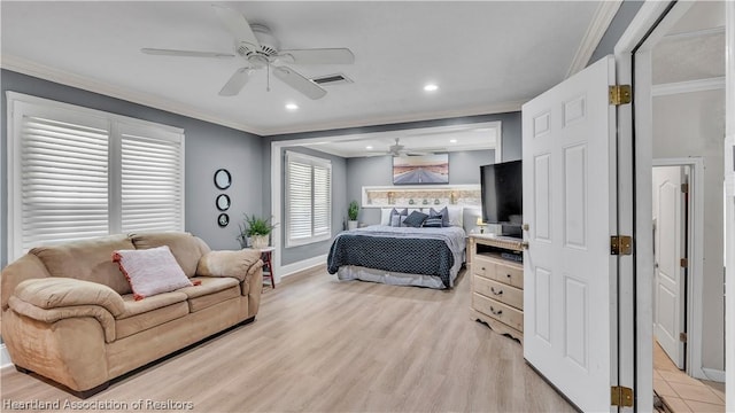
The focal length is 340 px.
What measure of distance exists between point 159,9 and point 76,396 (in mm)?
2557

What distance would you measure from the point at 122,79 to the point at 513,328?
432cm

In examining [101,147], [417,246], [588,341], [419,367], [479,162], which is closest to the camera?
[588,341]

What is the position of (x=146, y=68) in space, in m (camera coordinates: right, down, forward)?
(-1.91, -1.20, 2.97)

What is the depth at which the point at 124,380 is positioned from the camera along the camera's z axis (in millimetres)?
2475

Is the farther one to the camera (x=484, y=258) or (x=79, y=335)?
(x=484, y=258)

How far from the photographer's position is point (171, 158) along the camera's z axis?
13.5 ft

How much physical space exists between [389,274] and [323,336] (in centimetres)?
218

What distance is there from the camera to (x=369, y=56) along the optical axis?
2.76 meters

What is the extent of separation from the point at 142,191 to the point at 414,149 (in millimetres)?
5244

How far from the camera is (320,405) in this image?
2154 millimetres

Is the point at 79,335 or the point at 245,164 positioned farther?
the point at 245,164

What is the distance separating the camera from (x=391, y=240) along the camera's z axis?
5277 millimetres

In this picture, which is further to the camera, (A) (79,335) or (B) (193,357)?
(B) (193,357)

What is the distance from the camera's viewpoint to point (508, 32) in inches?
93.4

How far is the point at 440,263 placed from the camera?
193 inches

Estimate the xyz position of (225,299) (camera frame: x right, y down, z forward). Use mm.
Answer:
(-1355, 894, 3275)

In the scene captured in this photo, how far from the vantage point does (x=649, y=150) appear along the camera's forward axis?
5.87 feet

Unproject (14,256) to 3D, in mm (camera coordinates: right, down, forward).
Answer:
(-2889, 409, 2805)

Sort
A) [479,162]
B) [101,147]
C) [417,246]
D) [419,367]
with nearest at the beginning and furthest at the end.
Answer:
[419,367] → [101,147] → [417,246] → [479,162]

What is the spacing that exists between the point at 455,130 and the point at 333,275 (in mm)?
3232

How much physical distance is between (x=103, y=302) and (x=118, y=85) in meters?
2.24

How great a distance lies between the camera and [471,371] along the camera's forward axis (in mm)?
2564
